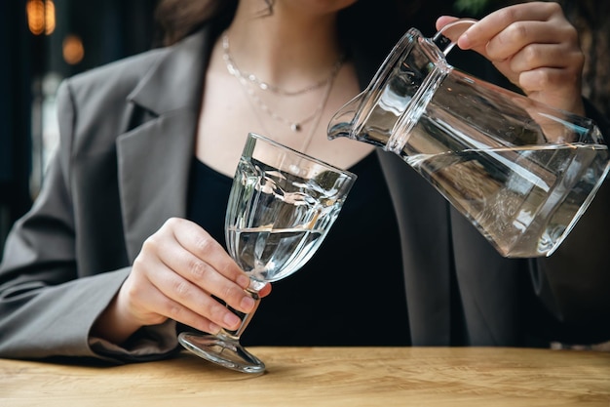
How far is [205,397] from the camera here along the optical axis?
73cm

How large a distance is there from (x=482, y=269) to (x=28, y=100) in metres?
2.18

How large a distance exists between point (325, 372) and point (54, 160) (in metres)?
0.79

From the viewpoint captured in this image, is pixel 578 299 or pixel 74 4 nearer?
pixel 578 299

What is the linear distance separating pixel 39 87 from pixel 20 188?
484mm

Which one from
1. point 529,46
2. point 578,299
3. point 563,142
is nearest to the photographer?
point 563,142

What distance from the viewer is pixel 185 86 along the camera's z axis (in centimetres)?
136

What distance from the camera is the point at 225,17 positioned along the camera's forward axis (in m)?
1.52

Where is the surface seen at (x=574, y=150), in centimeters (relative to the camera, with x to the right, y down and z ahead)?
(28, -6, 73)

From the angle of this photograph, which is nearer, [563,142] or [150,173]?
[563,142]

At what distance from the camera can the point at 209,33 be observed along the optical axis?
1481 mm

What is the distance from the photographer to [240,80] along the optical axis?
1425 mm

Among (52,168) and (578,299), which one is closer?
(578,299)

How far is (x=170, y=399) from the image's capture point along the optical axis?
72 cm

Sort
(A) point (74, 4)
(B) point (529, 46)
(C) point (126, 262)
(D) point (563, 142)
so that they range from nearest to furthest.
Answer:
(D) point (563, 142) < (B) point (529, 46) < (C) point (126, 262) < (A) point (74, 4)

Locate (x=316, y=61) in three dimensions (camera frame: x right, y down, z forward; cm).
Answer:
(2, -29, 145)

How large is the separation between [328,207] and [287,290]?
1.65 ft

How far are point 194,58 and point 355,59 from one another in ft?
1.07

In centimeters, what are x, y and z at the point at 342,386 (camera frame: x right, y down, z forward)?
(4, 20, 77)

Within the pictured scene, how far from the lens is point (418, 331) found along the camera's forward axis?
1.24 meters

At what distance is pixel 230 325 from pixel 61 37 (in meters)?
2.97

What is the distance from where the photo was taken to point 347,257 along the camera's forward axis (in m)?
1.25

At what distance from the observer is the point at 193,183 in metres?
1.29
